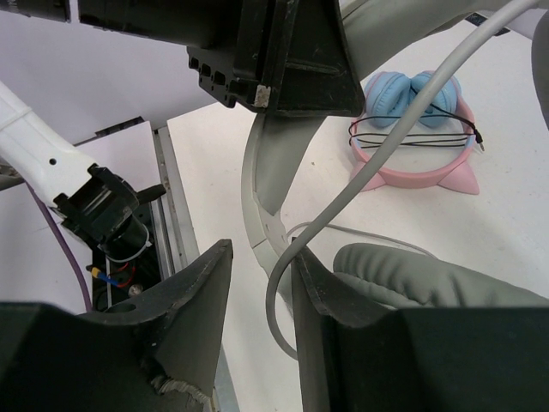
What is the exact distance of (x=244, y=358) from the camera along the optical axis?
37.7cm

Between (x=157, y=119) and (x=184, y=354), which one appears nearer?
(x=184, y=354)

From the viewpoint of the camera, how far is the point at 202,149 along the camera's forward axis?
1.968 feet

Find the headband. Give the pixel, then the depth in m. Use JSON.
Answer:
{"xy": [257, 206], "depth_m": 0.173}

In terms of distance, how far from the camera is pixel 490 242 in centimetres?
40.8

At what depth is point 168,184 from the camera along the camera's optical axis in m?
0.57

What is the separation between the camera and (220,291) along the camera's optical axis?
12.1 cm

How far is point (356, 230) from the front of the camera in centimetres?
44.6

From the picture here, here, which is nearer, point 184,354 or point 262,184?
point 184,354

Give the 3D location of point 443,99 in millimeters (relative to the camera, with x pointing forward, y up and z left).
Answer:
(483, 162, -244)

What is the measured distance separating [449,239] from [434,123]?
0.20m

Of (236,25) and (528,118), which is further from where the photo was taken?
(528,118)

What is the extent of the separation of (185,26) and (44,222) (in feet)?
1.84

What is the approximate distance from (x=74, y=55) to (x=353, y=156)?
0.50 metres

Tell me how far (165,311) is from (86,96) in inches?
26.60

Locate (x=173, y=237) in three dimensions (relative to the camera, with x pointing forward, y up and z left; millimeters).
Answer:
(511, -40, 154)

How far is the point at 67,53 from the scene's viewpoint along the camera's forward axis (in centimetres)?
55.4

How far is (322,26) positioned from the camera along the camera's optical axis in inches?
6.57
